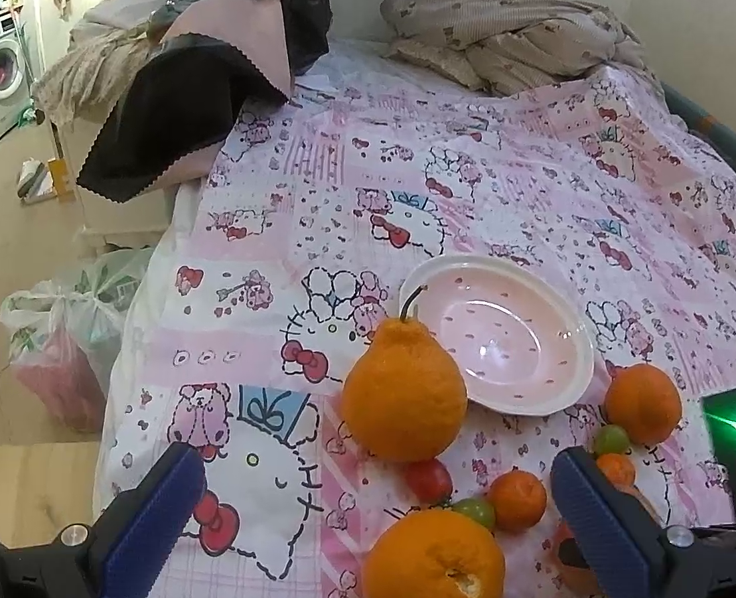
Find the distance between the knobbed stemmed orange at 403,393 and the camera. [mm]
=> 243 millimeters
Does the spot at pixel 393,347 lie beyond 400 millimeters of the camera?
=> No
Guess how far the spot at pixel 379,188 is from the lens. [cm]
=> 53.9 centimeters
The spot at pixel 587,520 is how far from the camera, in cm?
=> 8.0 centimeters
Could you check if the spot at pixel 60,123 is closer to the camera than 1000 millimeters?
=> Yes
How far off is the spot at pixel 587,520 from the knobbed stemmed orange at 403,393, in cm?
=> 16.6 centimeters
